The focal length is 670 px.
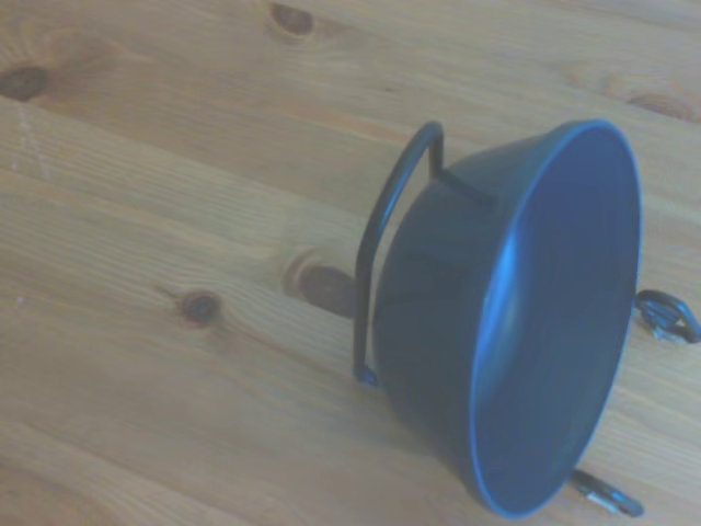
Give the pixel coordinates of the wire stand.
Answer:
(387, 219)

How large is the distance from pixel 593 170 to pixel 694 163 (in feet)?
0.285

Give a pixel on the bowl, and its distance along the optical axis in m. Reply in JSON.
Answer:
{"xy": [516, 328], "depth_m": 0.287}

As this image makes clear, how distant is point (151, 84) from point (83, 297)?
0.364 ft

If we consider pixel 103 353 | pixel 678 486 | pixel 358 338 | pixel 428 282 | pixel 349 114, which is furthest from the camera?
pixel 349 114

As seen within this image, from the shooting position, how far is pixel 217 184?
0.320 metres

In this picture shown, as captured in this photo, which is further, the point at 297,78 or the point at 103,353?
the point at 297,78

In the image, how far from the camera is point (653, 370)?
282 millimetres

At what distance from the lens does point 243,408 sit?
0.949 ft

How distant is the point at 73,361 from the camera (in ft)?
0.987

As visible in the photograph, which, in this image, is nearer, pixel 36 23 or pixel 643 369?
pixel 643 369

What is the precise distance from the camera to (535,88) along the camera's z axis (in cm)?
32.3

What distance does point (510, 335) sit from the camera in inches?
11.27

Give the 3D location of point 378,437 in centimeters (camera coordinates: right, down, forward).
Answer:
(1.2, 7.2, 28.2)

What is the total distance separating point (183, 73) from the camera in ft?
1.111

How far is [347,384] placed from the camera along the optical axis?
0.948 ft

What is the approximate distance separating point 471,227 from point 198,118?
19.4 centimetres

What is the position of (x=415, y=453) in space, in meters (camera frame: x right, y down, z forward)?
(0.028, 0.077, 0.279)

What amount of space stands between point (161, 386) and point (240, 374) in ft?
0.114
